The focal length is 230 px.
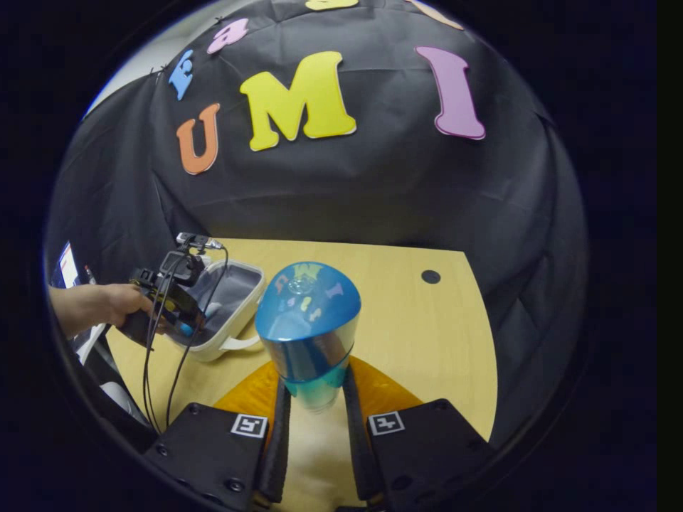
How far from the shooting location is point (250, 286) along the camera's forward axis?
578 millimetres

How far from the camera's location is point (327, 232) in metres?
0.827

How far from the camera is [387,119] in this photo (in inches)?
21.77

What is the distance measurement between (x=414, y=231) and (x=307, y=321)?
2.404 ft

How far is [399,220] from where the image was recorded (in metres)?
0.739

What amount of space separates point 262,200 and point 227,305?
18.20 inches

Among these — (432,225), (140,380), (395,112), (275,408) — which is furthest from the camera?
(432,225)

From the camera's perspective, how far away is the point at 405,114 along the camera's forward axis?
1.736 ft

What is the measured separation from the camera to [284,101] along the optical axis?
57.4cm

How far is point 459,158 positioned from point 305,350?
2.373 feet

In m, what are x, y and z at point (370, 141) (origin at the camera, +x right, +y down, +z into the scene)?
(0.094, -0.378, 0.607)

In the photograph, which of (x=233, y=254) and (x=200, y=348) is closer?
(x=200, y=348)

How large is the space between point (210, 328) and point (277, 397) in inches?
18.94

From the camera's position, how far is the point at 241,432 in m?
0.053

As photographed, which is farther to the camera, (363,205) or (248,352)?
(363,205)

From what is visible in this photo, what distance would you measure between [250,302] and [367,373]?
1.454 ft

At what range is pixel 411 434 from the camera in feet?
0.180

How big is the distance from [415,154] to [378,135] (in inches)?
4.82

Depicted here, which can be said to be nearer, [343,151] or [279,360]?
[279,360]

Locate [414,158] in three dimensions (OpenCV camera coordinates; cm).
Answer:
(21.9, -32.5, 60.8)

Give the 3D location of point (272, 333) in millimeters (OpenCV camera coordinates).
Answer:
(-22, 28, 69)

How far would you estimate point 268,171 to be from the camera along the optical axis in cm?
72.5

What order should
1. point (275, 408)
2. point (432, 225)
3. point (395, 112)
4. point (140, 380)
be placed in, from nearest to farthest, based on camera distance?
point (275, 408)
point (140, 380)
point (395, 112)
point (432, 225)
